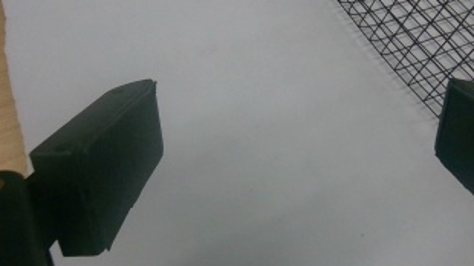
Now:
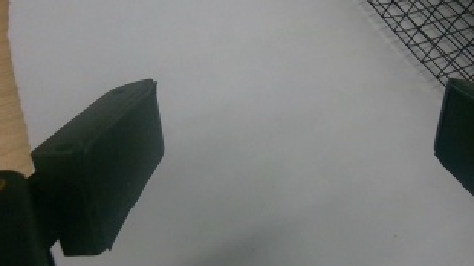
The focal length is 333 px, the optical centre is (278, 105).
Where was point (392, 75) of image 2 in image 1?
[365, 82]
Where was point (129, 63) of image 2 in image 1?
[117, 74]
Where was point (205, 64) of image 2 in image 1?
[189, 74]
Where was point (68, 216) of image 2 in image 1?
on the gripper
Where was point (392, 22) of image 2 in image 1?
[368, 30]
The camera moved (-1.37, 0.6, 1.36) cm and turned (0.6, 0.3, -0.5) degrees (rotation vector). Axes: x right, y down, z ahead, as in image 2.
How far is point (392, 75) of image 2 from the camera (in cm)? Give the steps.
In image 1: (365, 82)
Lens distortion: small
Corrected for the turn = (365, 82) rotated by (-0.6, -0.3, 0.5) degrees = (363, 86)
Disparity in x = 363 - 392 = -29 px
Pixels from centre = 363 - 278 = 85 px
Depth = (focal length * move right - pixels from centre * move ahead) / disparity = (333 * (-1.37) - 85 * 1.36) / (-29) = (-456.21 - 115.6) / (-29) = -571.81 / (-29) = 19.7 cm
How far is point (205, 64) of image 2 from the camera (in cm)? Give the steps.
In image 1: (189, 74)
Lens distortion: small
Corrected for the turn = (189, 74) rotated by (-0.6, -0.3, 0.5) degrees = (187, 77)
Disparity in x = 187 - 205 = -18 px
Pixels from centre = 187 - 278 = -91 px
Depth = (focal length * move right - pixels from centre * move ahead) / disparity = (333 * (-1.37) - (-91) * 1.36) / (-18) = (-456.21 - (-123.76)) / (-18) = -332.45 / (-18) = 18.5 cm
